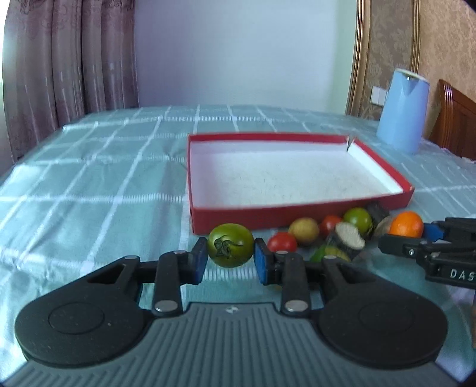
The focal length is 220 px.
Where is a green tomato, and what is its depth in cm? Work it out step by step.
Position in the image: (230, 242)
Opposite edges: (230, 223), (230, 267)
Apparent size = 267 - 223 = 44 px
Real size ≈ 3.0 cm
Depth = focal length * real size / apparent size = 220 * 3.0 / 44 = 15.0 cm
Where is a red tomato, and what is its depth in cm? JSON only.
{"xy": [281, 241], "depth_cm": 18.8}
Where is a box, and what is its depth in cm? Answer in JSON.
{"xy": [255, 180], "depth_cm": 30.3}
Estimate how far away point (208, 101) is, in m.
1.213
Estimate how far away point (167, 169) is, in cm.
31.7
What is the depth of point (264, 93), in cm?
114.4
